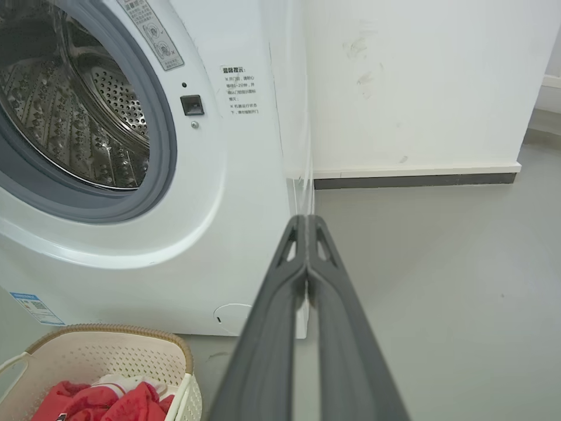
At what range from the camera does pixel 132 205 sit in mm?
444

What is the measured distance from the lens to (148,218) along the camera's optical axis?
0.46 metres

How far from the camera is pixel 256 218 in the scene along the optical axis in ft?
1.31

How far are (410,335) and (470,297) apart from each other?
17.4 cm

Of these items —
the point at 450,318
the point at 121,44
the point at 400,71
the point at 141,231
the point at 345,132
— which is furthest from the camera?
the point at 345,132

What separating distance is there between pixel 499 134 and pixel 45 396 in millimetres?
1260

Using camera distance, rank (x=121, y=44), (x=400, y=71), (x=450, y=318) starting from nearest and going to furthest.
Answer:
1. (x=121, y=44)
2. (x=450, y=318)
3. (x=400, y=71)

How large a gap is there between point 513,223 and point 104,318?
41.39 inches

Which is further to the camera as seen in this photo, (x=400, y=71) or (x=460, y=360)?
(x=400, y=71)

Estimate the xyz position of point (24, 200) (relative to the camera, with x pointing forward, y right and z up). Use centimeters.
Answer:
(47.1, -40.2, 1.5)

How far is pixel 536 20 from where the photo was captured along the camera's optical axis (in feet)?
2.18

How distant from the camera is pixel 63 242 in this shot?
520mm

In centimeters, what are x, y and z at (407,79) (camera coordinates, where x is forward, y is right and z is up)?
(79.8, 36.4, 37.7)

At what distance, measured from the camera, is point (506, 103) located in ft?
2.58

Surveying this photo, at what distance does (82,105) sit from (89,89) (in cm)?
6.1

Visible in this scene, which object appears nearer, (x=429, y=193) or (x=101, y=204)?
(x=101, y=204)

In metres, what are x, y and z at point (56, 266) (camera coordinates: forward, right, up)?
(0.531, -0.394, -0.099)

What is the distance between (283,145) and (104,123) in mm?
625

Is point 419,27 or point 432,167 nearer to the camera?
point 419,27

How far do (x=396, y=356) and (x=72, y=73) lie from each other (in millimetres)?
950

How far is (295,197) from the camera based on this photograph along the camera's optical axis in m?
0.43

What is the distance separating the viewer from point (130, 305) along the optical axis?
575 millimetres

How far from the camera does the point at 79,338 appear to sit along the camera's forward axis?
52.6 cm
